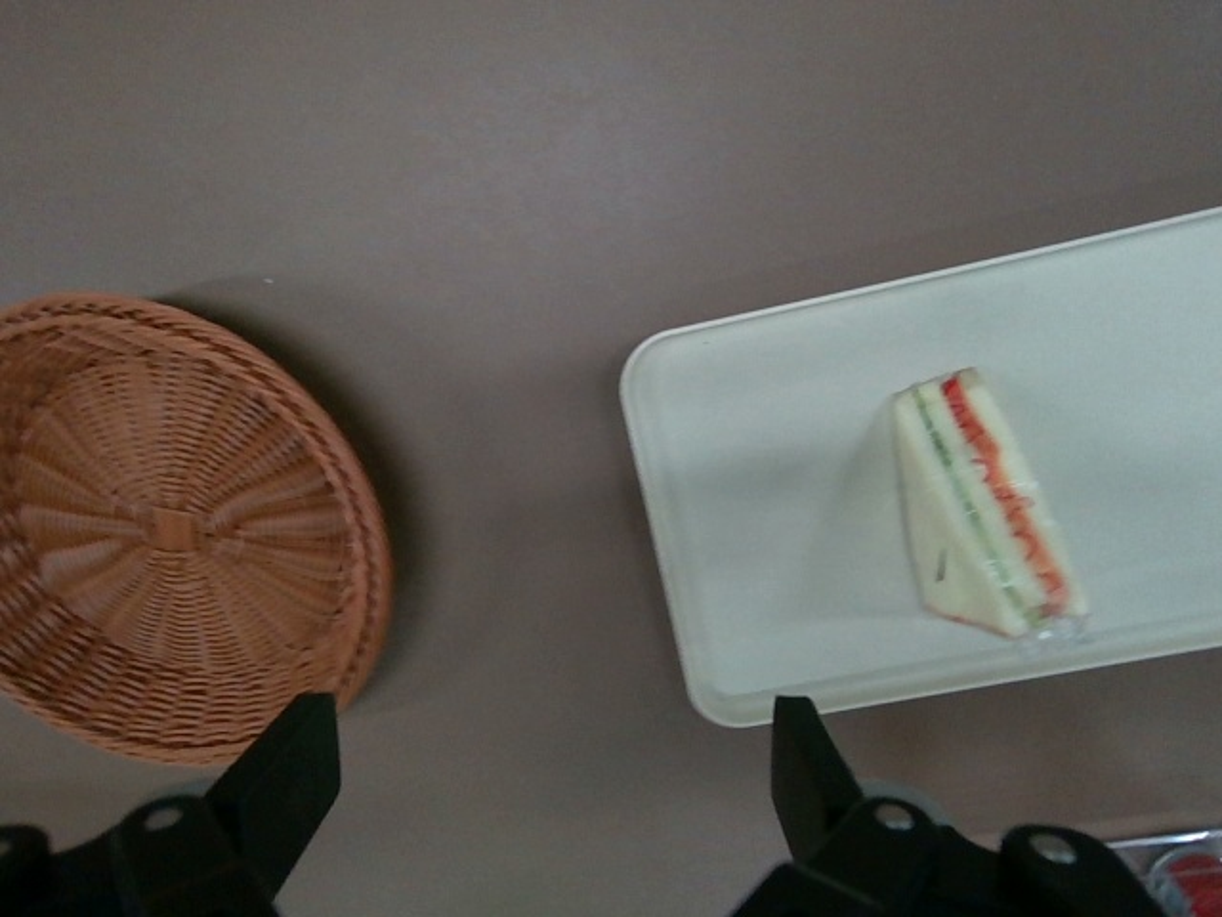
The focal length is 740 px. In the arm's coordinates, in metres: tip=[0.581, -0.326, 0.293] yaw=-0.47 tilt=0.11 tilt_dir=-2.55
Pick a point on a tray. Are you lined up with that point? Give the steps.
Tray: at (764, 497)
Going straight down, the gripper lands at: (620, 428)
Offset right in the image: about 0.088 m
Offset up in the image: about -0.043 m
Image right, in the arm's axes = (cos(yaw), sin(yaw)) = (cos(-0.47), sin(-0.47)) = (0.892, -0.453)
Image up, in the arm's axes = (-sin(yaw), cos(yaw)) = (0.453, 0.892)
Move = offset right * image right + offset up * image up = 0.088 * (0.892, -0.453) + (-0.043) * (0.453, 0.892) = (0.059, -0.078) m
Goal = tip + move = (0.581, -0.326) + (0.059, -0.078) = (0.640, -0.404) m
Distance to move = sqrt(0.059^2 + (-0.078)^2) = 0.098 m
Lined up (within 0.02 m)? 0.098 >= 0.02, so no
